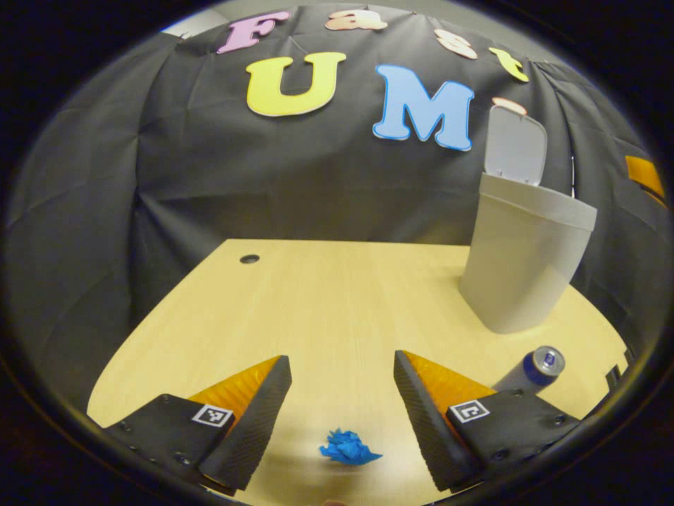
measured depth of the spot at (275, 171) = 68.2 cm
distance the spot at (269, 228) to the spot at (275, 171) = 23.1 cm
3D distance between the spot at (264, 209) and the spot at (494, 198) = 68.4 cm
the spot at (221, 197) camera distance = 71.1 cm
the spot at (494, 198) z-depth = 35.9 cm
